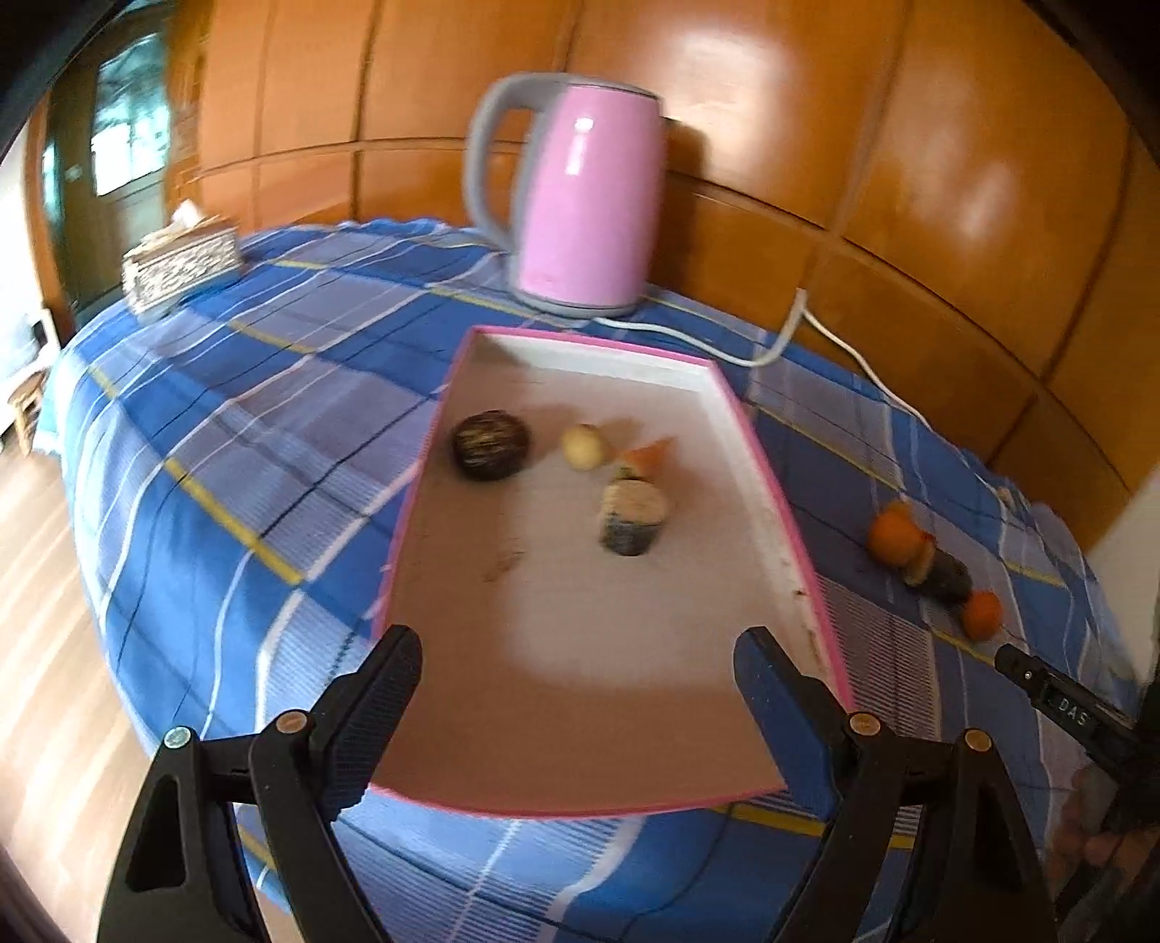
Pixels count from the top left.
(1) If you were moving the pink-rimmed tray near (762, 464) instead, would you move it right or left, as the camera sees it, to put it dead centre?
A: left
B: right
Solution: A
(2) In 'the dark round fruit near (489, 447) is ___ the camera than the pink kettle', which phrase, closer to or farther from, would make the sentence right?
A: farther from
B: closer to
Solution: B
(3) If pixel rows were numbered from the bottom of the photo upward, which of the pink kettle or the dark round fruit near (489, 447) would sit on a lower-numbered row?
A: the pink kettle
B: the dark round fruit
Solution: B
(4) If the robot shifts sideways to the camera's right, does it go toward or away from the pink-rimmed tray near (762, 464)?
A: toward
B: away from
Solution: A
